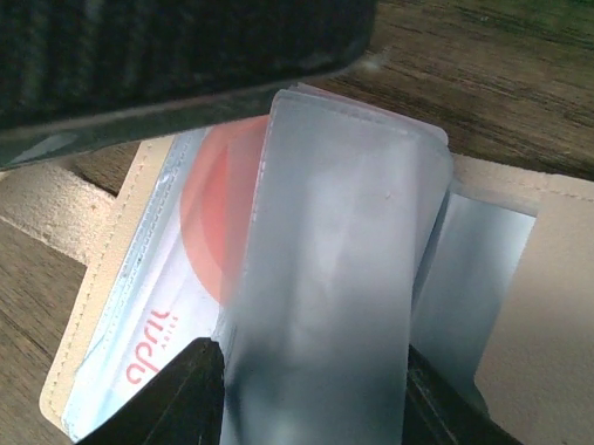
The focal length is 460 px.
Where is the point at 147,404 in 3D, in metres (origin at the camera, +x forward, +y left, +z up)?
(0.067, 0.022, -0.027)

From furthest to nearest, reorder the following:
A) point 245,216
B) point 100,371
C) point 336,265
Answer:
1. point 100,371
2. point 245,216
3. point 336,265

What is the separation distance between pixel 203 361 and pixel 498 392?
0.183 ft

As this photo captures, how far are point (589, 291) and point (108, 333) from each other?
0.374 feet

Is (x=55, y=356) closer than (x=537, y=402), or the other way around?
(x=537, y=402)

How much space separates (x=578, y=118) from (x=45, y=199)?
0.15m

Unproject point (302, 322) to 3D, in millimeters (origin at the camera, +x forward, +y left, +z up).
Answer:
(81, -1, -17)

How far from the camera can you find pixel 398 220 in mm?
81

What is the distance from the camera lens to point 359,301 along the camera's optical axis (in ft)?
0.26

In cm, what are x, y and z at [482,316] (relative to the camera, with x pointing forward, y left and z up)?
(9.1, -3.6, -1.9)

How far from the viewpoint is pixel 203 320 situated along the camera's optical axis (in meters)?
0.11

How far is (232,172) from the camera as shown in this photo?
0.345ft

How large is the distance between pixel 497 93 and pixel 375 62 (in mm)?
29

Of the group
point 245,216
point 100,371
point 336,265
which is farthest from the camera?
point 100,371

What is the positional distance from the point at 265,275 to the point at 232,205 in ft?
0.09

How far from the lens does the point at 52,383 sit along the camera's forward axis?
0.13 m

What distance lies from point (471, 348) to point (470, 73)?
2.39 inches

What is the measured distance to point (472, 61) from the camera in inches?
4.09

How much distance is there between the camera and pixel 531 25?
3.95 inches

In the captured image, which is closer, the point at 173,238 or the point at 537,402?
the point at 537,402

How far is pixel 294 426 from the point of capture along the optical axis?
0.262 ft

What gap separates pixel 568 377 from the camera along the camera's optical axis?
83 mm

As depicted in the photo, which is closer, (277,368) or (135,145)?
(277,368)
